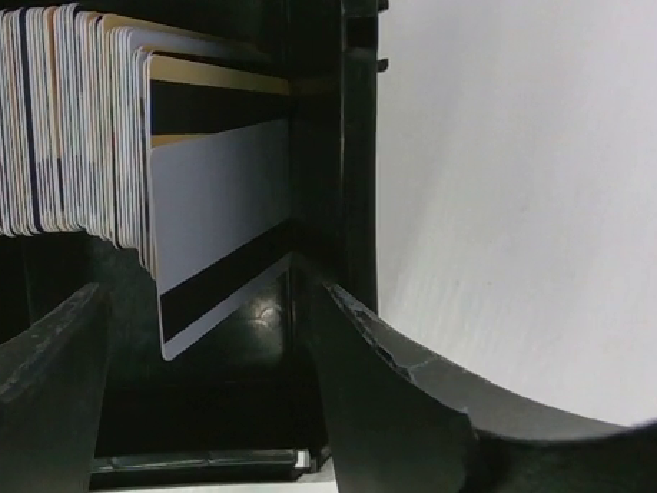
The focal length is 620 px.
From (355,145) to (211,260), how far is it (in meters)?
0.048

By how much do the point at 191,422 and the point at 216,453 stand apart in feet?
0.053

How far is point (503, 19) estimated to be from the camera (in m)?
0.236

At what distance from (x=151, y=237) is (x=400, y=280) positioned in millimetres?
125

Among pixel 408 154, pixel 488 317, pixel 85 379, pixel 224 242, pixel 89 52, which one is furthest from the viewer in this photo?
pixel 488 317

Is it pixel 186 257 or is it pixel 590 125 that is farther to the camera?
pixel 590 125

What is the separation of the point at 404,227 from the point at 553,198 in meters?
0.059

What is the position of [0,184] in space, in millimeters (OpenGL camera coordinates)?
(-79, 15, -138)

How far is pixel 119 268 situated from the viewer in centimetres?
21.1

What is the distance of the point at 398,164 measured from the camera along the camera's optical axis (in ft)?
0.781

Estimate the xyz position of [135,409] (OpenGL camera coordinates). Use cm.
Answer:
(-6.8, -5.7, -21.1)

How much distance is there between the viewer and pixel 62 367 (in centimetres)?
9.6

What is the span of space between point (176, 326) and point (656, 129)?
0.203 metres

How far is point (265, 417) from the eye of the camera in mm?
213

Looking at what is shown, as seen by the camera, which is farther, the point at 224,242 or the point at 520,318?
the point at 520,318

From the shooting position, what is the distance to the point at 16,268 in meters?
0.191

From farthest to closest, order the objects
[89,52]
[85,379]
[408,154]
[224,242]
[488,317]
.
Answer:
[488,317] > [408,154] > [224,242] > [89,52] > [85,379]

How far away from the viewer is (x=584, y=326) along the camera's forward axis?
10.55 inches

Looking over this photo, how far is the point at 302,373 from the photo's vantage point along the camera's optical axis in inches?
8.89

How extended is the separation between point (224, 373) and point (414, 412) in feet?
0.519

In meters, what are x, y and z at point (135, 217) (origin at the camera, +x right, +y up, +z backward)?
(-0.047, 0.007, -0.146)

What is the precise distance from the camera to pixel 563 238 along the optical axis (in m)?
0.258

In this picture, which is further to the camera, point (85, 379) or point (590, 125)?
point (590, 125)
